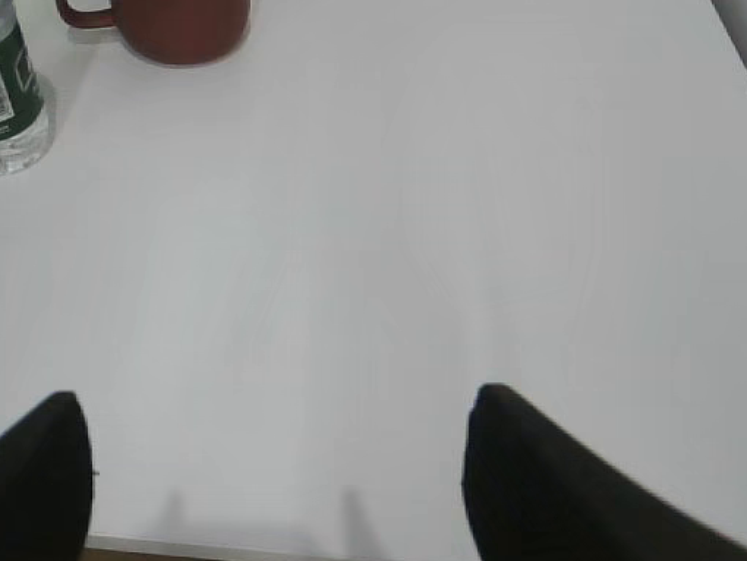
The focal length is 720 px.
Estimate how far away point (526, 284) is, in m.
0.308
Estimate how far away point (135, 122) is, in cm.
37.1
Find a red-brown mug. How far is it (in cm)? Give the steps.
Location: (180, 16)
Edge pixels: (62, 16), (248, 16)
Span in pixels = 248 - 62 = 186 px
Actual span: about 10.0 cm
Depth = focal length * actual span / span in pixels = 720 * 10.0 / 186 = 38.7 cm
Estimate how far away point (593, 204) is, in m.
0.338
